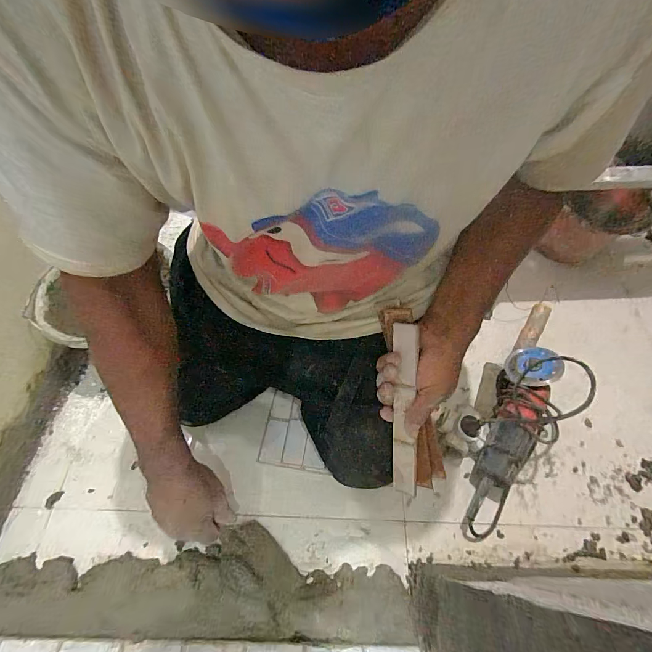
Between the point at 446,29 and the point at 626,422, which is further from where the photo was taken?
the point at 626,422

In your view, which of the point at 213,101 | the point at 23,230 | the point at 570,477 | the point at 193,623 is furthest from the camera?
the point at 570,477

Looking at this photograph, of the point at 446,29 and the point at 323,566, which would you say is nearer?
the point at 446,29

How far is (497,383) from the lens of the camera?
2.300 feet

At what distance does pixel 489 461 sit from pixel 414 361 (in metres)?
0.300

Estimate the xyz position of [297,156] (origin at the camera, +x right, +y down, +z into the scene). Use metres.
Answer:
(-0.018, -0.107, 0.219)

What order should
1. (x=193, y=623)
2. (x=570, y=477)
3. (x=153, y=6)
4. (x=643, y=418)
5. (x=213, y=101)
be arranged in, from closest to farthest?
(x=153, y=6) → (x=213, y=101) → (x=193, y=623) → (x=570, y=477) → (x=643, y=418)

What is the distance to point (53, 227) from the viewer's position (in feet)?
0.863

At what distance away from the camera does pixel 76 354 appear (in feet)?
2.366

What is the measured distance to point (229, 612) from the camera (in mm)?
499

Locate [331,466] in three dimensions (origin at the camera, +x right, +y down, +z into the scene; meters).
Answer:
(0.009, 0.222, 0.547)

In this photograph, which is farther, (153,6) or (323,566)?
(323,566)

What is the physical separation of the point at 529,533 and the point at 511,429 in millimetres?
170

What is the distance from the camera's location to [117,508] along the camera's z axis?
589 millimetres

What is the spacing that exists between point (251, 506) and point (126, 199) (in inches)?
20.18

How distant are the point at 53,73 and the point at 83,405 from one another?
67.5 cm

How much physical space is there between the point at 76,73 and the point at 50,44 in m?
0.013

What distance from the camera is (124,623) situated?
1.610ft

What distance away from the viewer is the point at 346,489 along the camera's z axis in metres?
0.608

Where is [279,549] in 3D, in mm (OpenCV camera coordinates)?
(-74, 356, 550)

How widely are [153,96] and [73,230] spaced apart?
13.9 centimetres

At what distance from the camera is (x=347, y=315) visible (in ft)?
1.553

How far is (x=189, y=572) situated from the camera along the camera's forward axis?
1.722 feet
